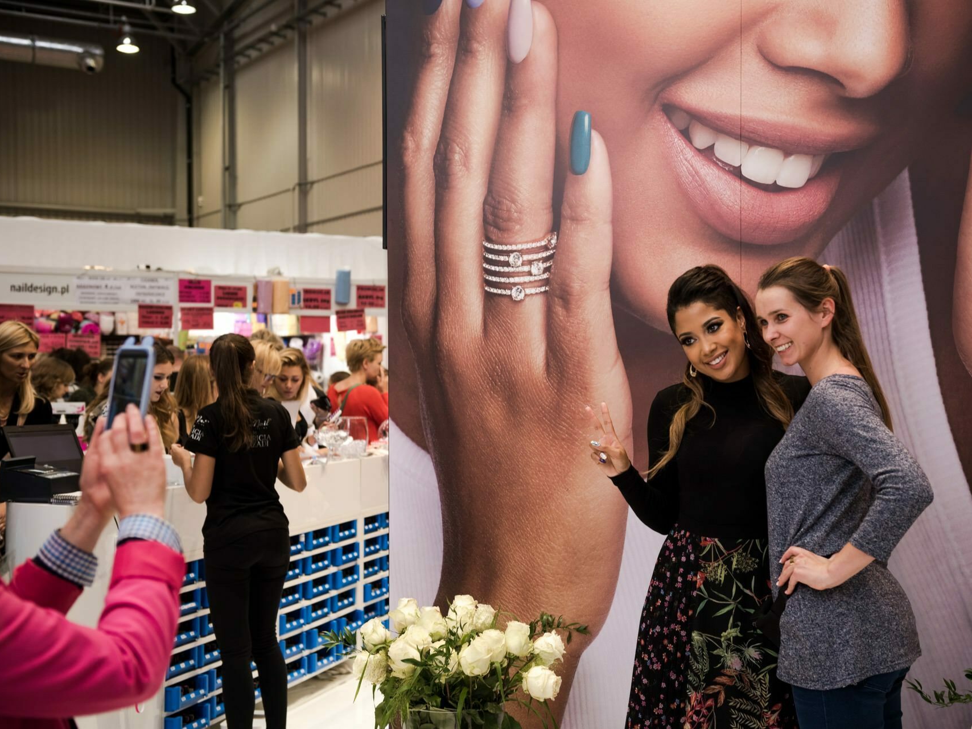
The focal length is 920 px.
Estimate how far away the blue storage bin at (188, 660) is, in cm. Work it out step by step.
Opposite edges: (167, 672), (205, 659)
Real size ≈ 17.5 cm
Size in pixels = sqrt((205 - 167)^2 + (672 - 659)^2) = 40 px
Distance from the camera = focal length * real size / size in pixels = 920 * 17.5 / 40 = 402.5 cm
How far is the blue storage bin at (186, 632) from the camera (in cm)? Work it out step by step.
Opposite edges: (196, 618), (174, 646)
Real size ≈ 15.5 cm
Size in pixels = sqrt((196 - 174)^2 + (646 - 618)^2) = 36 px
Distance from the camera = focal length * real size / size in pixels = 920 * 15.5 / 36 = 396.1 cm
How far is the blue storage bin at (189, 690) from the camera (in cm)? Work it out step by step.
Opposite edges: (164, 701), (208, 684)
Real size ≈ 20.1 cm
Size in pixels = sqrt((208 - 164)^2 + (701 - 684)^2) = 47 px
Distance from the camera = focal length * real size / size in pixels = 920 * 20.1 / 47 = 393.4 cm
